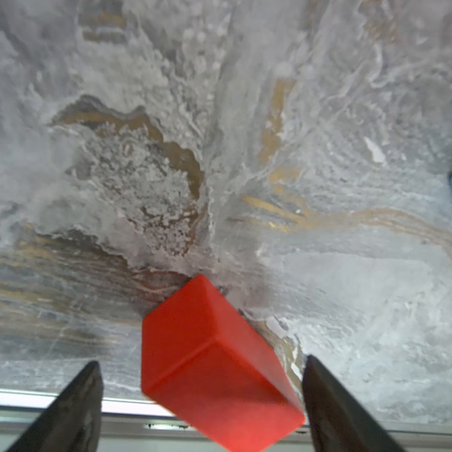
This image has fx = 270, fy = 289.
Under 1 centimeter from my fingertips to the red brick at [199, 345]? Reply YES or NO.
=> NO
